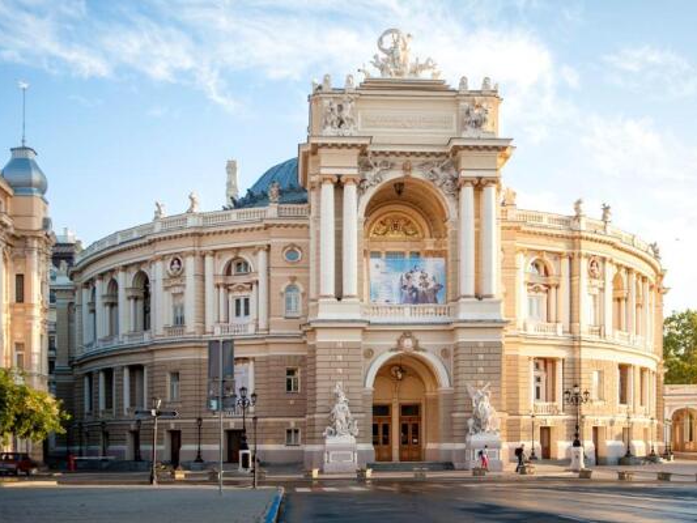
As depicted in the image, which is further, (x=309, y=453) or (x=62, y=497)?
(x=309, y=453)

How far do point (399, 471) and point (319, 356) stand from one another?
26.7 ft

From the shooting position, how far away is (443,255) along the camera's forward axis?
77.2m

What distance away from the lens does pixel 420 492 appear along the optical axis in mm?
48518

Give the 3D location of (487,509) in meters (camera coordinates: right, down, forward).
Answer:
(4.19, 7.48, 36.34)

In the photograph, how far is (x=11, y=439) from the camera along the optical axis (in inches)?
2980

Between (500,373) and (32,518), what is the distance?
4457 cm

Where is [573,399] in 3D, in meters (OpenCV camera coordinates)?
(13.85, 8.50, 74.01)

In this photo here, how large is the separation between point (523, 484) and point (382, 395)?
21.2 m

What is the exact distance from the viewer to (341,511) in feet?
119

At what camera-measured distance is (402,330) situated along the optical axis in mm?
72391

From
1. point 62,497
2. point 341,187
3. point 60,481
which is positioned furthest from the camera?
point 341,187

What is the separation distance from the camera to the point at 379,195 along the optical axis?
77.4 m

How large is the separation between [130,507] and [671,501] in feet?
59.6

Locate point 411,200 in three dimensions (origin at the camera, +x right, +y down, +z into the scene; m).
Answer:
(4.10, -3.97, 78.63)

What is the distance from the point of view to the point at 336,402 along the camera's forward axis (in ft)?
229

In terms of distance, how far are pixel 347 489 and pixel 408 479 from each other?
35.8ft

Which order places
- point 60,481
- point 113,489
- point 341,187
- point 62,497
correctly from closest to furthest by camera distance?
point 62,497, point 113,489, point 60,481, point 341,187

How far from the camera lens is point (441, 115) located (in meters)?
73.8

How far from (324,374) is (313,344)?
8.12 feet

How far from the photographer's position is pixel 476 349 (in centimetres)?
7100

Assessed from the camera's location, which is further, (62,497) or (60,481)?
(60,481)

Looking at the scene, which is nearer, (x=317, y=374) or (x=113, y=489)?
(x=113, y=489)
